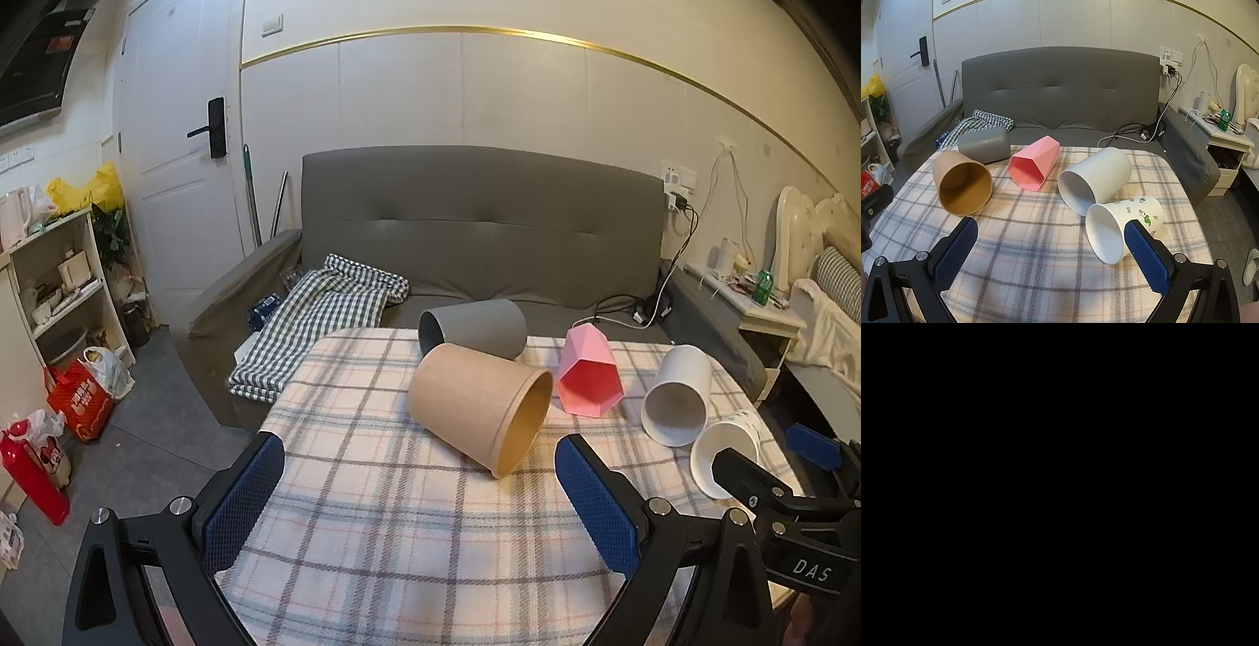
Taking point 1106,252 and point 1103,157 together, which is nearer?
point 1106,252

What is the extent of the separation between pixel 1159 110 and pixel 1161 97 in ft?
0.468

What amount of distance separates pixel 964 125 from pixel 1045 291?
0.895 metres

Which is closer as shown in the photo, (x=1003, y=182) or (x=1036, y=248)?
(x=1036, y=248)

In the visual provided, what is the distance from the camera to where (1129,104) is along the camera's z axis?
844mm

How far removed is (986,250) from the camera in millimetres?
191

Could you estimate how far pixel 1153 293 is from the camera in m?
0.137

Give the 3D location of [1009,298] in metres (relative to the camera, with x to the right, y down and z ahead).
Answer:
(-0.053, 0.147, 0.142)

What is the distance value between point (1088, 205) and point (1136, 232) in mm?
168

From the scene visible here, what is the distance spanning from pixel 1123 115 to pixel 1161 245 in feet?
2.950

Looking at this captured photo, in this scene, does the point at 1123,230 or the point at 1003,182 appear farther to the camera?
the point at 1003,182

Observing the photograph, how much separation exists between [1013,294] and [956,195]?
19.6cm

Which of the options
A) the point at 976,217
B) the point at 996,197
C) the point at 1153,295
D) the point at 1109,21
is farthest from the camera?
the point at 1109,21

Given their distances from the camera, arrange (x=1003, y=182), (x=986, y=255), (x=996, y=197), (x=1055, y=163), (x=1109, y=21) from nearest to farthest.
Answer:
(x=986, y=255), (x=996, y=197), (x=1003, y=182), (x=1055, y=163), (x=1109, y=21)

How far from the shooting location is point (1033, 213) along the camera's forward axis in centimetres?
24.6

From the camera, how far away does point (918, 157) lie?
2.179ft

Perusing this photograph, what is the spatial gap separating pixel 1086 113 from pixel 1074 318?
34.79 inches

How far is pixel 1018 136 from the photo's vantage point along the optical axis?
2.889 ft

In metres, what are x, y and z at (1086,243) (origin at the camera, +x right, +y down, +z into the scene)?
(0.034, 0.103, 0.205)

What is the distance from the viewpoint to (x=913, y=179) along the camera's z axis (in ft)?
0.982

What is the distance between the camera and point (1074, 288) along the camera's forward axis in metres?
0.155

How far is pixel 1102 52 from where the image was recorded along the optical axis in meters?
0.745

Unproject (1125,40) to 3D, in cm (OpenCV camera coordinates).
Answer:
(37.0, -67.2, 76.3)
